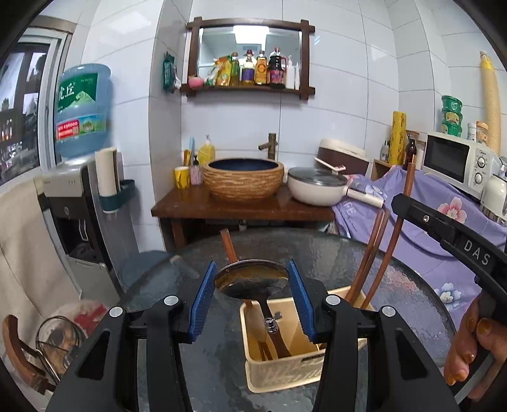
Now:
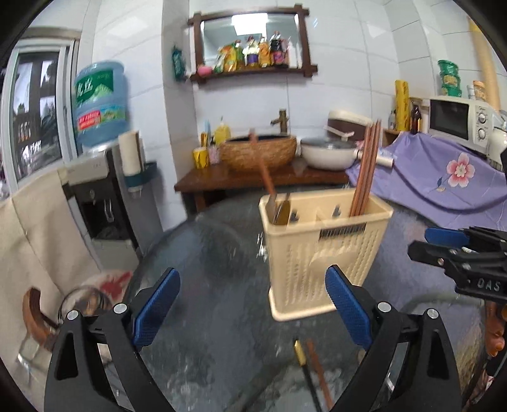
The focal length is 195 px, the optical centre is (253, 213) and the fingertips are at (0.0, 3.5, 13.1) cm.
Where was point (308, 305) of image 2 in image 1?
[284, 381]
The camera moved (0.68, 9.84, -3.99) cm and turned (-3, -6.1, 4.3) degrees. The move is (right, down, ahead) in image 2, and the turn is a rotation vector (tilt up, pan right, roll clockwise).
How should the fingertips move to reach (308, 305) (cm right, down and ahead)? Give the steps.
Same point in image 1: (284, 381)
Lens distortion: too large to triangulate
Estimated depth ≈ 23.4 cm
Right of the camera ≈ 7.4 cm
Down from the camera ≈ 12.3 cm
Offset = (right, down, depth) − fingertips = (7.4, 12.3, 23.4) − (0.0, 3.5, 13.1) = (7.4, 8.8, 10.3) cm
Between the fingers? no
